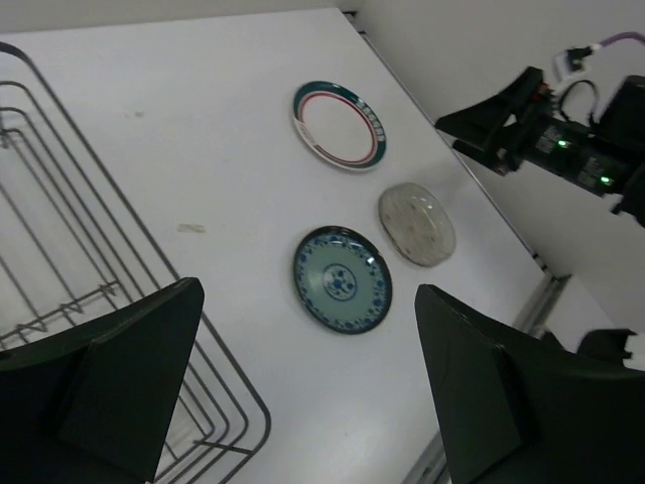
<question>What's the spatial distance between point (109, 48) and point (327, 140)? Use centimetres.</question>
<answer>Approx. 32.6 cm</answer>
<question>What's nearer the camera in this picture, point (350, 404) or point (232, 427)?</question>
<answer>Point (232, 427)</answer>
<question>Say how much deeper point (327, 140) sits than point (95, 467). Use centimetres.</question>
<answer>Approx. 55.3 cm</answer>
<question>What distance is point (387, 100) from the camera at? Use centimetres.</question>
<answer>Approx. 76.7 cm</answer>
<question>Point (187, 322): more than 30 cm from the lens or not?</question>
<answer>No</answer>
